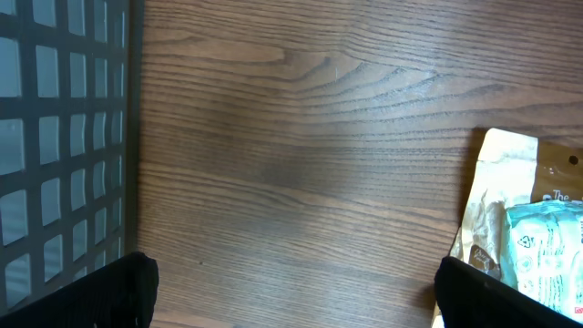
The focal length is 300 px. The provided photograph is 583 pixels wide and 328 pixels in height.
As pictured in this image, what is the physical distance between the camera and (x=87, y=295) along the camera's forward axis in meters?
0.068

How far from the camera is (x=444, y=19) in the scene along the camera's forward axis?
0.793 feet

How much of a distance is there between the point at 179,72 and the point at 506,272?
0.322m

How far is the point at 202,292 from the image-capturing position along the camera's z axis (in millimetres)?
315

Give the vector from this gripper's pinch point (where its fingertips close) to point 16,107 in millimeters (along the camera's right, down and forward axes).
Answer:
(-132, -62, 46)

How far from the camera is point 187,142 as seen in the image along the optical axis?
0.928ft

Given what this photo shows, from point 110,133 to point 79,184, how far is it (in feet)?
0.155

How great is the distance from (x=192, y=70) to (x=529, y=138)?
0.953 feet

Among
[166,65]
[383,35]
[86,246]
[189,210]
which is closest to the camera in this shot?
[86,246]

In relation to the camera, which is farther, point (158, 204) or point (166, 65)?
point (158, 204)

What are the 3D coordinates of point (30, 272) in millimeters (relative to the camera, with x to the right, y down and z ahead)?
(-145, 60, 162)

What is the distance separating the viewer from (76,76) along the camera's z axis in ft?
0.582

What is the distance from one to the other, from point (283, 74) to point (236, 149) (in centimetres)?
8.2

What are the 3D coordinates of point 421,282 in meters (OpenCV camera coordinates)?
(0.127, 0.116, 0.291)

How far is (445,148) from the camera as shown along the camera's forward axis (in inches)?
10.33

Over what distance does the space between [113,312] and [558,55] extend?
0.336 meters

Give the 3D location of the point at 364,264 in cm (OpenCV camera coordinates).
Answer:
(7.1, 9.8, 29.2)

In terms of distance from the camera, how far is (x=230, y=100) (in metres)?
0.271

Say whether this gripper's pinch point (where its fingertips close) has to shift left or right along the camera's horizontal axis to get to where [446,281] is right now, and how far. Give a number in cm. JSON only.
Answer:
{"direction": "right", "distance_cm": 4.8}

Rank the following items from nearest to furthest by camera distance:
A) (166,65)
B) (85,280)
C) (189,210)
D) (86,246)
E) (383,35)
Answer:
(85,280) < (86,246) < (383,35) < (166,65) < (189,210)

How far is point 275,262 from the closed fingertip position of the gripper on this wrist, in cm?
21.6

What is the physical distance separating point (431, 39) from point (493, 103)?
0.251 ft

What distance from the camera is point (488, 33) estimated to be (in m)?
0.241

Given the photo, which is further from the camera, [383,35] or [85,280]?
[383,35]

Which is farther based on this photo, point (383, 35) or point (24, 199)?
point (383, 35)

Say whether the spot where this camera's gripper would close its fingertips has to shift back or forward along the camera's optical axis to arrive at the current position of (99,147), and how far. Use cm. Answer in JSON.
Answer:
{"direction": "forward", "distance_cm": 11.5}

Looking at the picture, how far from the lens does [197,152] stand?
11.18 inches
